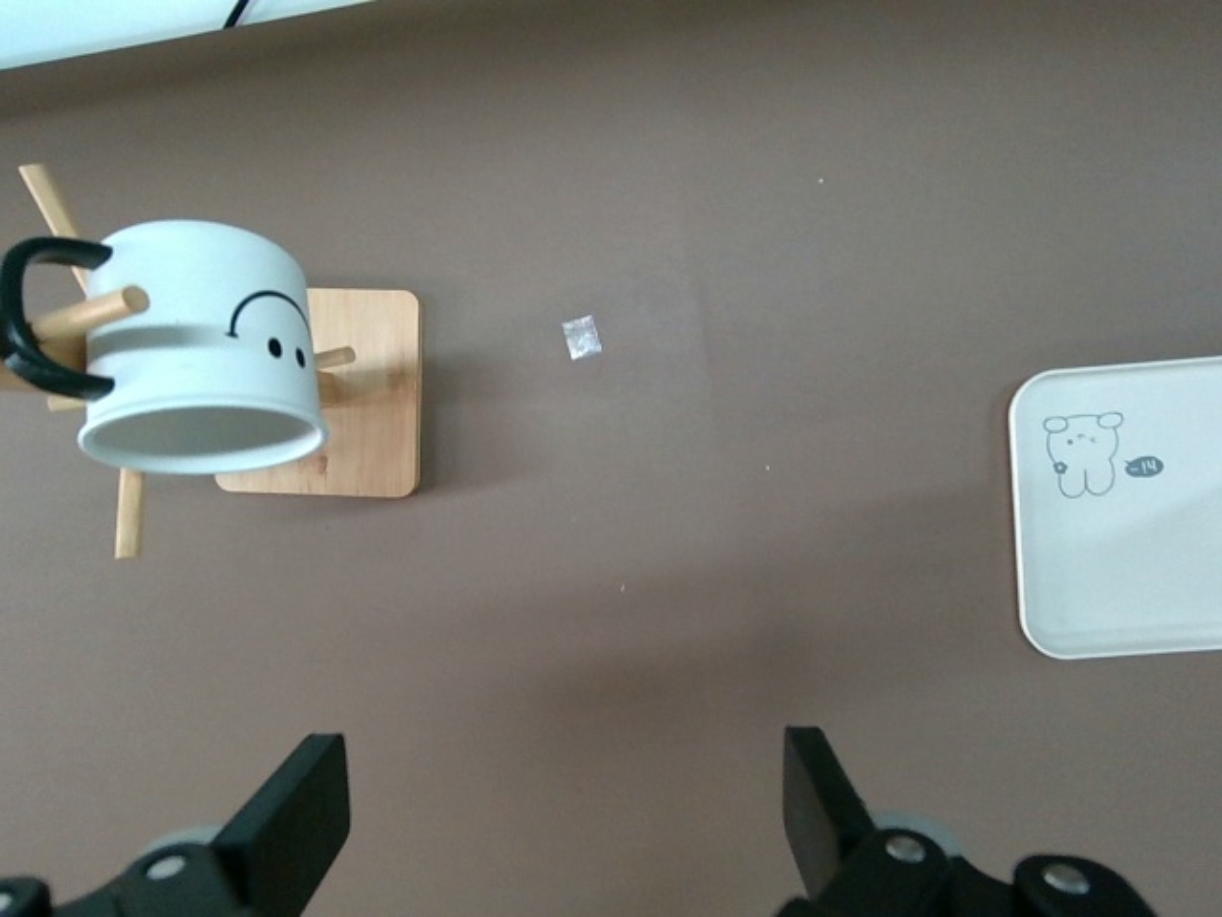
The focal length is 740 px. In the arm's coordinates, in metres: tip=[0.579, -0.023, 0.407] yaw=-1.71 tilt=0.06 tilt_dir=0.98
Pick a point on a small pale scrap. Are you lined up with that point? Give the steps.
Small pale scrap: at (579, 333)
Spot straight below the gripper: (634, 514)
Offset right in the image ≈ -0.040 m
Offset up in the image ≈ 0.140 m
Image right, in the arm's axes = (cos(yaw), sin(yaw)) = (cos(-1.71), sin(-1.71)) = (-0.139, -0.990)
Image up, in the arm's axes = (-sin(yaw), cos(yaw)) = (0.990, -0.139)
Move = offset right · image right + offset up · image up = -0.040 · (-0.139, -0.990) + 0.140 · (0.990, -0.139) = (0.144, 0.020) m
Goal = tip + move = (0.579, -0.023) + (0.144, 0.020) = (0.723, -0.003) m
Distance to move = √(0.144² + 0.020²) = 0.145 m
Lined up (within 0.02 m)? 0.145 ≥ 0.02, so no
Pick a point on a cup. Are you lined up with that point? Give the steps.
Cup: at (197, 386)
Spot straight below the gripper: (634, 514)
Offset right in the image ≈ -0.160 m
Offset up in the image ≈ 0.089 m
Image right, in the arm's axes = (cos(yaw), sin(yaw)) = (cos(-1.71), sin(-1.71)) = (-0.139, -0.990)
Image up, in the arm's axes = (-sin(yaw), cos(yaw)) = (0.990, -0.139)
Move = offset right · image right + offset up · image up = -0.160 · (-0.139, -0.990) + 0.089 · (0.990, -0.139) = (0.110, 0.146) m
Goal = tip + move = (0.579, -0.023) + (0.110, 0.146) = (0.689, 0.123) m
Distance to move = √(0.110² + 0.146²) = 0.183 m
Lined up (within 0.02 m)? 0.183 ≥ 0.02, so no
